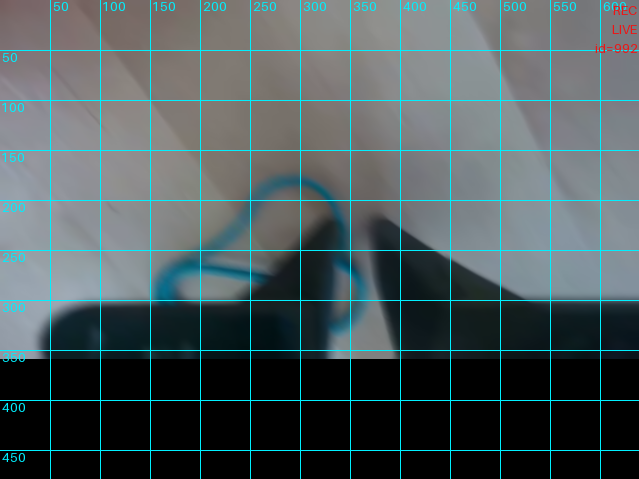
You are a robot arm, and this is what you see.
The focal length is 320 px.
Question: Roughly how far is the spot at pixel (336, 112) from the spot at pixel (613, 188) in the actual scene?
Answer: about 9.0 cm

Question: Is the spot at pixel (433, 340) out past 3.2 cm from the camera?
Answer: yes

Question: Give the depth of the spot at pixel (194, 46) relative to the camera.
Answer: about 8.7 cm

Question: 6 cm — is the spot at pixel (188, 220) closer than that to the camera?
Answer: no

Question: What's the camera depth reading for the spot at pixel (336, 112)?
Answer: about 9.3 cm

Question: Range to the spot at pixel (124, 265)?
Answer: about 10.4 cm

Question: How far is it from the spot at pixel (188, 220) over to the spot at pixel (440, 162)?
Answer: about 7.9 cm

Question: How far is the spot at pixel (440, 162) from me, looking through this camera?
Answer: about 9.7 cm

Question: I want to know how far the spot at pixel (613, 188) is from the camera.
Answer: about 9.9 cm

